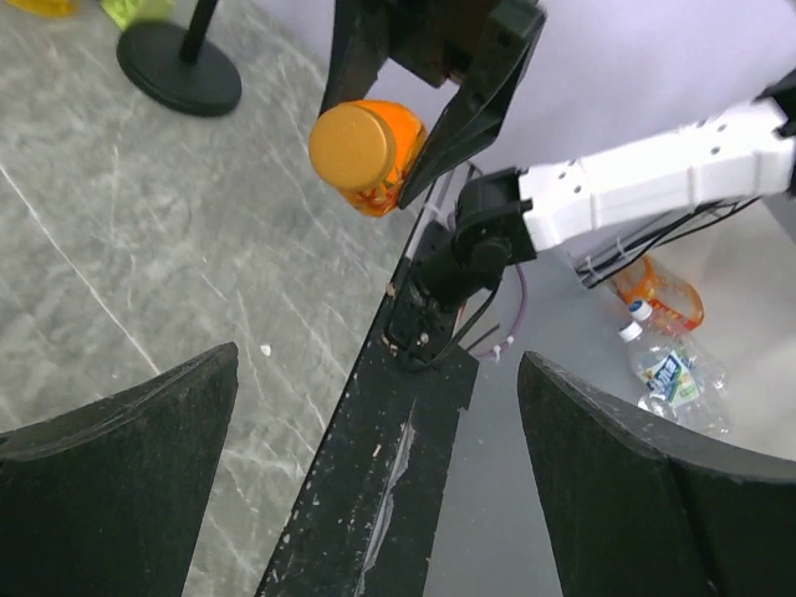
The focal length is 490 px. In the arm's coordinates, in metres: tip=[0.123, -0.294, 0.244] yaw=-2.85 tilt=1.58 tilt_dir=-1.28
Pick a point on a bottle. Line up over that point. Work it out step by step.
Bottle: at (366, 142)
Where the gripper would land: (179, 525)
Offset right in the image ≈ -0.007 m, ignoring height (the point only appears right of the landing spot because of the viewpoint)
Offset up in the image ≈ 0.122 m
Image right, in the arm's axes = (cos(yaw), sin(yaw)) = (cos(-2.85), sin(-2.85)) = (-0.958, -0.287)
Image up, in the arm's axes = (-sin(yaw), cos(yaw)) = (0.287, -0.958)
Move = offset right * image right + offset up * image up = -0.007 * (-0.958, -0.287) + 0.122 * (0.287, -0.958) = (0.042, -0.115) m
Target = tip + move = (0.123, -0.294) + (0.042, -0.115) = (0.165, -0.409) m
Distance to move = sqrt(0.042^2 + (-0.115)^2) = 0.122 m
Already lined up (within 0.02 m)? 0.122 >= 0.02, so no
